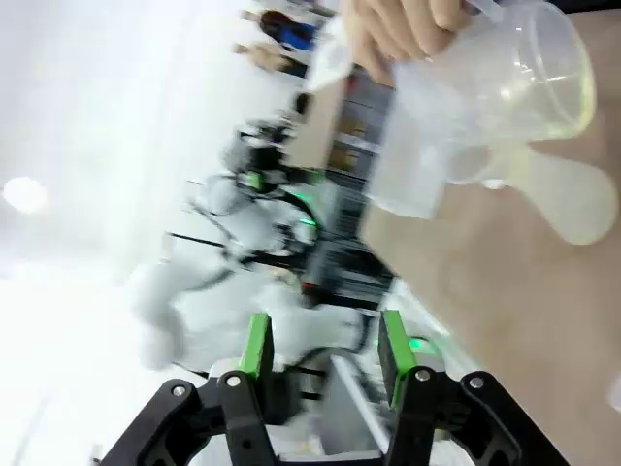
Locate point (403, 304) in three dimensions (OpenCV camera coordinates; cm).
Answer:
(26.3, 19.4, 97.8)

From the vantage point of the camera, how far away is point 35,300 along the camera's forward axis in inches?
115.40

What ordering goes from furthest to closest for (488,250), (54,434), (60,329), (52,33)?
(52,33) → (60,329) → (54,434) → (488,250)

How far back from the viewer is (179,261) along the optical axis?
0.789 meters

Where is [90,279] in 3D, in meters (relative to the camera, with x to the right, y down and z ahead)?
(-2.767, 0.527, 3.782)

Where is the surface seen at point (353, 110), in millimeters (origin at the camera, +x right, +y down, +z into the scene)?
(421, -1276, 3375)

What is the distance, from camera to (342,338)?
33.90 inches

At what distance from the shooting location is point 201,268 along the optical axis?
80.3 centimetres

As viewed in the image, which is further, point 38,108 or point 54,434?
point 38,108

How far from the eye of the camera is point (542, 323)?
0.386 meters

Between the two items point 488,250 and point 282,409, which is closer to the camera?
point 488,250

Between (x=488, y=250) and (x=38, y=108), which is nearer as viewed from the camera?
(x=488, y=250)

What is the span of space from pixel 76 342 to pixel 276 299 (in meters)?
2.995

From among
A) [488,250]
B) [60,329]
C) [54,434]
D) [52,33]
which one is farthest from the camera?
[52,33]

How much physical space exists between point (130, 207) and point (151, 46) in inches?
89.68

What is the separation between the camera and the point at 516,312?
43.8cm

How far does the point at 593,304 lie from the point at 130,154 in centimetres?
505.1

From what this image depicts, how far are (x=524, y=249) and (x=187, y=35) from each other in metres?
4.922

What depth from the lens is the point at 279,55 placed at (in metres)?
4.264

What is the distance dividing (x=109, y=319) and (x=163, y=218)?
1.834m

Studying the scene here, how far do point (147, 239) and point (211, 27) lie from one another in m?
3.111

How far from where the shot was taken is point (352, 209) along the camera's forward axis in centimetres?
252.1

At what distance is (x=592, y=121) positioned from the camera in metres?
0.349
